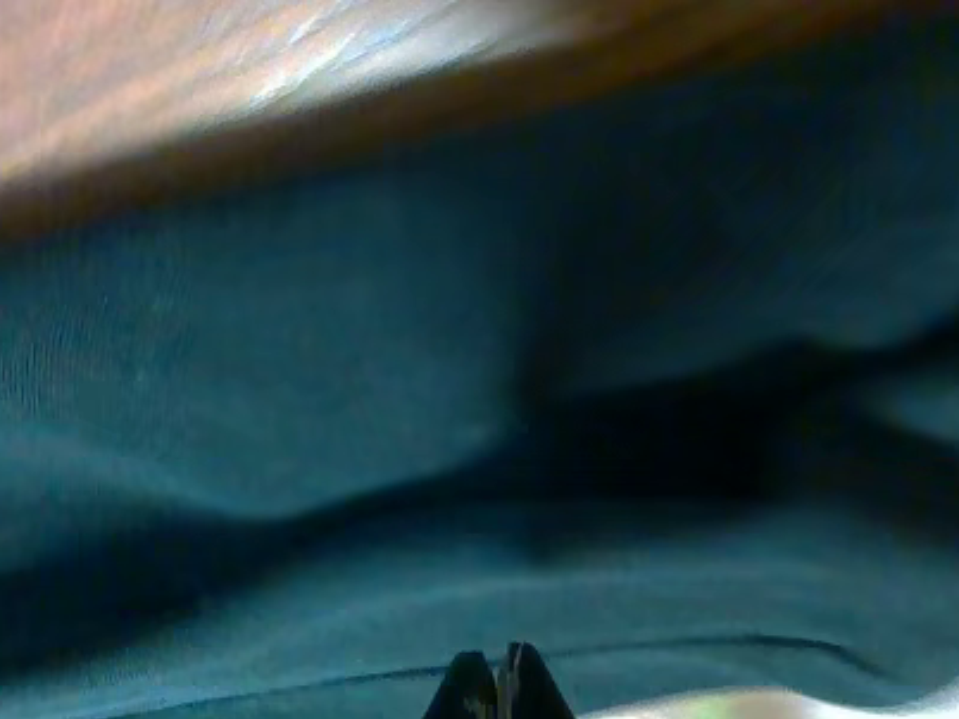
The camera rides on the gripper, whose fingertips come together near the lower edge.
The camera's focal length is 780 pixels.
aligned with the fabric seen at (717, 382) within 2 centimeters? Yes or no?
Answer:
no
Would the fabric remain out ahead of the end effector after it moves 1.8 centimeters forward? Yes or no?
Answer:
yes
